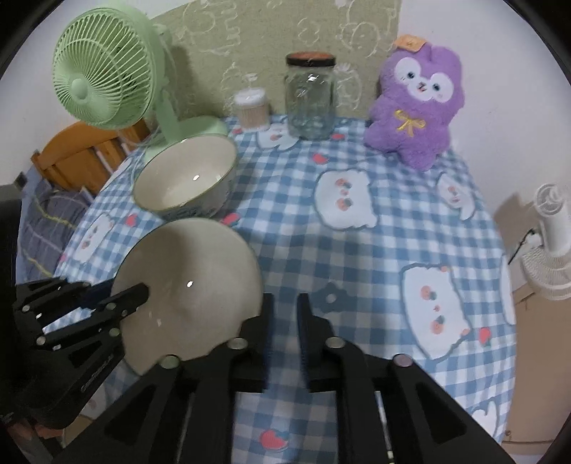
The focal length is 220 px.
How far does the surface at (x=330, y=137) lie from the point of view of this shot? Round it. around 33 centimeters
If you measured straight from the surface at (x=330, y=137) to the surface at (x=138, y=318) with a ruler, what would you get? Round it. around 36 centimeters
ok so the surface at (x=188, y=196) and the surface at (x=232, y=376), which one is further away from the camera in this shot the surface at (x=188, y=196)
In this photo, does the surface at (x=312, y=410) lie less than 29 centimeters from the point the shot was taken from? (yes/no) yes
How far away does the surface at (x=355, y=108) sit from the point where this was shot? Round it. around 34 centimeters
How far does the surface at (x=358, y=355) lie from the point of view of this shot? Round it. around 7 centimeters
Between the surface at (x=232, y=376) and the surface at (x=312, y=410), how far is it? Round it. around 13 centimeters
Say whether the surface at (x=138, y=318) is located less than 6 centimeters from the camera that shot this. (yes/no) no
